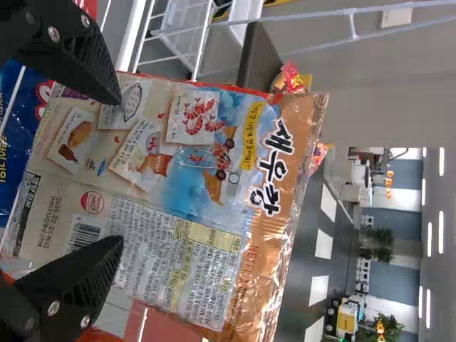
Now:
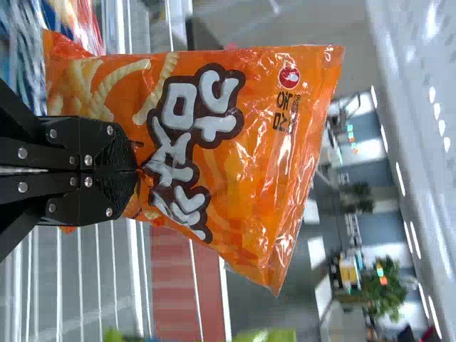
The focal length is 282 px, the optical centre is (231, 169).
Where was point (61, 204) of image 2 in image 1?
on the gripper
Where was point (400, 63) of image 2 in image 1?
out of view
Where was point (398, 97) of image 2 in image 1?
out of view
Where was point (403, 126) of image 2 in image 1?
out of view
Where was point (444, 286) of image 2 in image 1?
out of view
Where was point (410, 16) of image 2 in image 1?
out of view
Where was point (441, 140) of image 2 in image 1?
out of view
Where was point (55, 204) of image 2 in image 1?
on the gripper
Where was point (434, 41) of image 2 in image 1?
out of view
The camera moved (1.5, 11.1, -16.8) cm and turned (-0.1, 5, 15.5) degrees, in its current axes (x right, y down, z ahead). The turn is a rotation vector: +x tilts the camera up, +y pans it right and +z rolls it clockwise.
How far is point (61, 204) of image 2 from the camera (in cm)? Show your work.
In image 1: it moves with the camera, so can't triangulate
Depth ≈ 11.6 cm
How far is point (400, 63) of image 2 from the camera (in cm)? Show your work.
In image 1: out of view, so can't triangulate
Depth ≈ 25.9 cm
